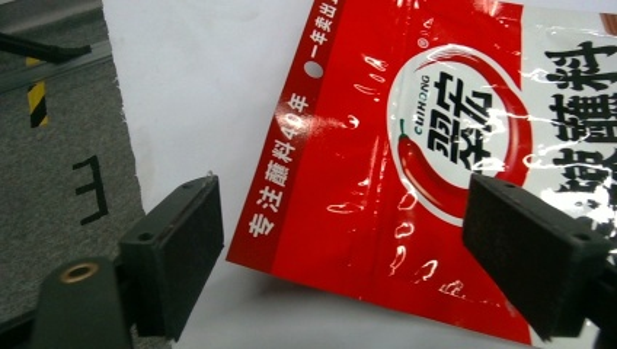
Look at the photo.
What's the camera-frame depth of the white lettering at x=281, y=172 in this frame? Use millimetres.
about 114 millimetres
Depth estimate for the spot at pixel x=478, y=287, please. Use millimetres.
about 110 millimetres
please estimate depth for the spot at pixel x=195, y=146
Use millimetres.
about 150 millimetres
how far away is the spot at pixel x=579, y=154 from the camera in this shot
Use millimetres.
about 127 millimetres
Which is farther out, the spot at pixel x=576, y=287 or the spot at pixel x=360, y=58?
the spot at pixel x=360, y=58
